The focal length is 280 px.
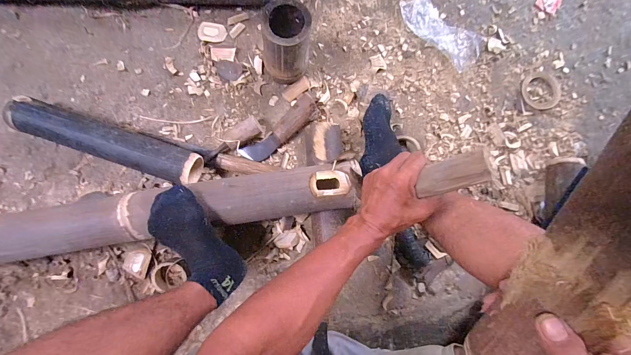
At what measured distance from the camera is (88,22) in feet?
2.011

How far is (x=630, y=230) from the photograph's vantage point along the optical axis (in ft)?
0.605

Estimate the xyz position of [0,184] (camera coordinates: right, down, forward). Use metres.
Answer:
(-0.639, 0.013, 0.564)

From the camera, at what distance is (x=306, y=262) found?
345mm

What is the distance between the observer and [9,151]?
22.62 inches

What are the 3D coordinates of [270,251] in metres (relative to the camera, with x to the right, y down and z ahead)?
(-0.098, 0.161, 0.605)

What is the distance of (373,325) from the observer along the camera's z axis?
589 mm

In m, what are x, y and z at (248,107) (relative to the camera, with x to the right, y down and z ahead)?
(-0.150, -0.157, 0.625)

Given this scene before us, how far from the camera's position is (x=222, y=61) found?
621 millimetres

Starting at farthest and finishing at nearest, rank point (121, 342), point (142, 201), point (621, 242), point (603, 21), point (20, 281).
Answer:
point (603, 21)
point (20, 281)
point (142, 201)
point (121, 342)
point (621, 242)

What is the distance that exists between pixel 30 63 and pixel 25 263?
42.2 centimetres

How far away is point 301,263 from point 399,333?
380mm

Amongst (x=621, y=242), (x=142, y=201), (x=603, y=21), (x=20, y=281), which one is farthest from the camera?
(x=603, y=21)

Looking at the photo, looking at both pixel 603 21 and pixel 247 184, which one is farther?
pixel 603 21

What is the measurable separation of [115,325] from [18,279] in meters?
0.472

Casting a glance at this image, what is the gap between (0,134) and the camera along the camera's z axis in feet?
1.877

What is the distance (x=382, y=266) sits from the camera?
0.604 m

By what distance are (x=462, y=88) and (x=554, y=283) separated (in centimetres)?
57.9

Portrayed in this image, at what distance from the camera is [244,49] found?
2.086 ft

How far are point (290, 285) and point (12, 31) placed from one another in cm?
81.1

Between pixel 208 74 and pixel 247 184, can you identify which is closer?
pixel 247 184

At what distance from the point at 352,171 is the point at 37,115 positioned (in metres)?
0.611

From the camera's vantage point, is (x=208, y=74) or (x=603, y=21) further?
(x=603, y=21)
